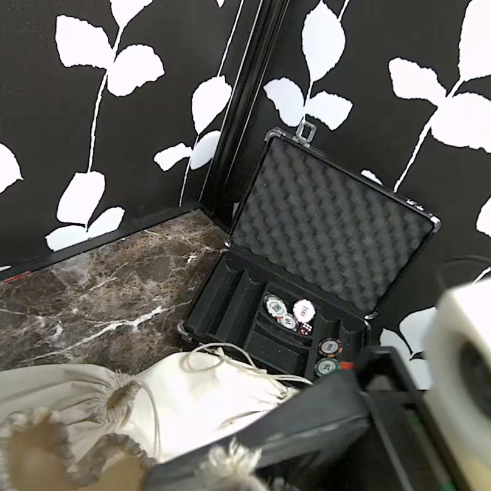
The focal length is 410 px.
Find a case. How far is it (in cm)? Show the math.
Position in the image: (328, 238)
Endpoints: (231, 233), (379, 307)
Size in pixels = √((379 − 231)² + (307 − 233)²) = 165 px
Real size ≈ 29.6 cm
Depth = focal length × real size ÷ size in pixels = 410 × 29.6 ÷ 165 = 73.6 cm
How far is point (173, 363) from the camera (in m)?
0.452
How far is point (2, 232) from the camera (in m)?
0.555
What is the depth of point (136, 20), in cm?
51.9
